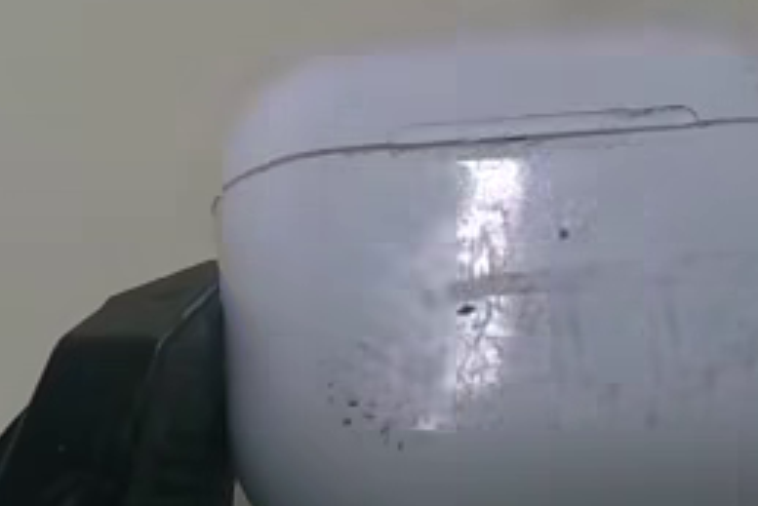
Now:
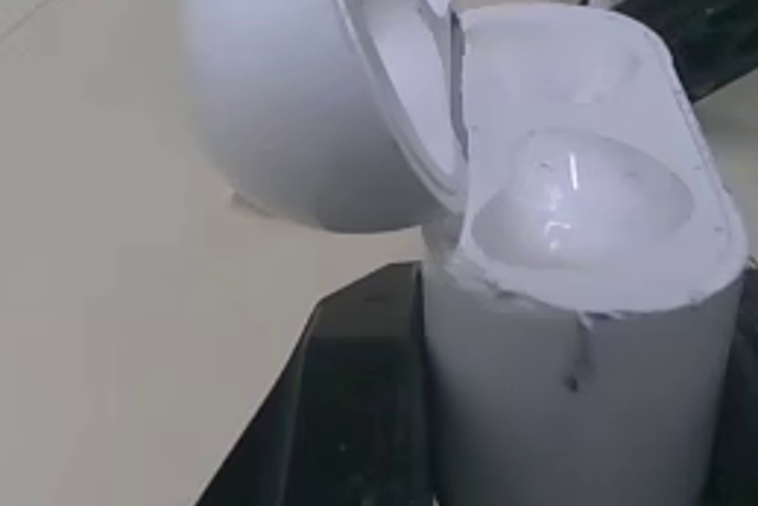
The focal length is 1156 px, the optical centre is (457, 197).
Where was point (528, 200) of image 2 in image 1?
moved
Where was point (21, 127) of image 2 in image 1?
out of view
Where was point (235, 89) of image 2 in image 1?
moved
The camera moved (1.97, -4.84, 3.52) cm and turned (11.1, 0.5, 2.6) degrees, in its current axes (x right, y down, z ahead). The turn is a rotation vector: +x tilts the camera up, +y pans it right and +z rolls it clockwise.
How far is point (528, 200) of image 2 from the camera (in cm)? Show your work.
Same point in image 1: it moved, so can't triangulate
Depth by eye ≈ 7.3 cm
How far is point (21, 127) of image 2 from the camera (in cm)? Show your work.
Same point in image 1: out of view, so can't triangulate
Depth by eye ≈ 30.4 cm
